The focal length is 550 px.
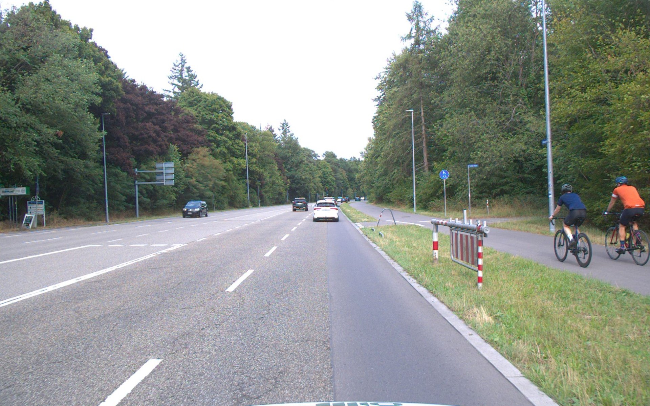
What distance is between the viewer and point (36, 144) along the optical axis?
3324cm

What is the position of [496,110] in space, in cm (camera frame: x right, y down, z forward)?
(1181, -605, 3889)

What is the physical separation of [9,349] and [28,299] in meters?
3.43

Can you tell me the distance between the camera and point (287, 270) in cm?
1238

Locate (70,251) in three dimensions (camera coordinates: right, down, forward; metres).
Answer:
(-8.16, 1.56, 17.20)

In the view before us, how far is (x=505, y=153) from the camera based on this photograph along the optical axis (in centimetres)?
3416

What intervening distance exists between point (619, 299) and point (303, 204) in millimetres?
58517

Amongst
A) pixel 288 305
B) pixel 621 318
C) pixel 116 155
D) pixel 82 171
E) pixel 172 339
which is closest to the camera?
pixel 172 339

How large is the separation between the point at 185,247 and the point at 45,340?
12528 millimetres

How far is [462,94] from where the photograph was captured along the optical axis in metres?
44.2

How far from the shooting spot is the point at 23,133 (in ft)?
111

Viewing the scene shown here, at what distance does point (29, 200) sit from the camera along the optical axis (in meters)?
39.3

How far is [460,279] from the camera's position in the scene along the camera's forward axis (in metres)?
10.6

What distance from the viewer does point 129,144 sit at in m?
59.0

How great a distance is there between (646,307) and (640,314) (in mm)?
296

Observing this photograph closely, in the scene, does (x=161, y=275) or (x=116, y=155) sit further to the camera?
(x=116, y=155)

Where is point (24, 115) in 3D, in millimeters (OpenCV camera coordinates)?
(-20217, -5320, 36103)

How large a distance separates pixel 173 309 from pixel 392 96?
65.6 metres

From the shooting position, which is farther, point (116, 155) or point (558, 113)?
point (116, 155)

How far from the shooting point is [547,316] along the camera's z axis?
7.28 metres

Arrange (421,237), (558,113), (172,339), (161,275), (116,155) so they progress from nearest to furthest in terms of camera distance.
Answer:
(172,339) → (161,275) → (558,113) → (421,237) → (116,155)

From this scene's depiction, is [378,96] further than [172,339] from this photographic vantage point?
Yes

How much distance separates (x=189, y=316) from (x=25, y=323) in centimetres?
204
